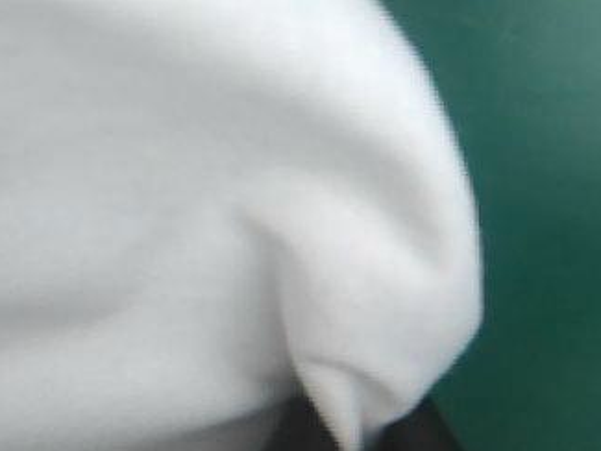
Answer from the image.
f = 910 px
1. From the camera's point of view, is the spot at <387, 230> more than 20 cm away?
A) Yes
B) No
B) No
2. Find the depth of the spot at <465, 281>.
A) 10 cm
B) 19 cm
A) 10 cm
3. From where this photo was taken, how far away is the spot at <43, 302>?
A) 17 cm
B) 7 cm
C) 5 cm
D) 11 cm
D) 11 cm
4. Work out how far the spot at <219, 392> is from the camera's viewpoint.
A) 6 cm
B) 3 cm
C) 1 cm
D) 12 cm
D) 12 cm
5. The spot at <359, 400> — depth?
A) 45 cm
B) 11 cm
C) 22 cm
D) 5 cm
B) 11 cm
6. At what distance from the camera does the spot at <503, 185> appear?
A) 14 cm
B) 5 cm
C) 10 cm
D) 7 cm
C) 10 cm
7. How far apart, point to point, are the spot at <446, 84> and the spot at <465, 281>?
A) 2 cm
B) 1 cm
A) 2 cm
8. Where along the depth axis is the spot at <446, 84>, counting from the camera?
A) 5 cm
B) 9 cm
B) 9 cm
